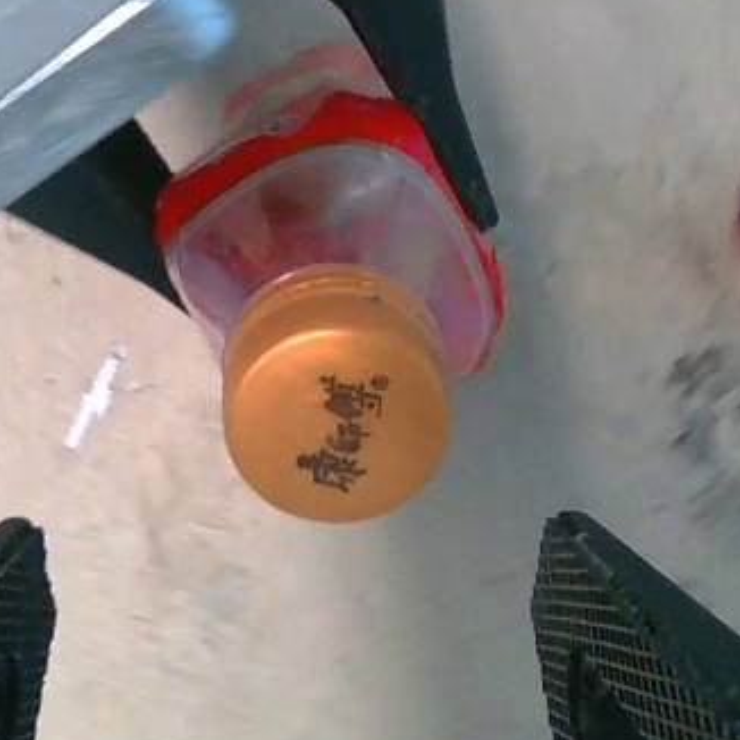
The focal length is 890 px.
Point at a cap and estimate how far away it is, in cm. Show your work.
Pixel: (337, 405)
Endpoints: (337, 266), (337, 520)
Apparent size = 520 − 266 = 254 px
Actual size ≈ 3.3 cm
Distance = focal length × actual size / apparent size = 890 × 3.3 / 254 = 11.6 cm
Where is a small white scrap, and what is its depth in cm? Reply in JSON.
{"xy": [94, 405], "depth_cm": 29.7}
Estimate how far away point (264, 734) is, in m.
0.290
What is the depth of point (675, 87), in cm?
39.4
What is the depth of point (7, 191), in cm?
8.8
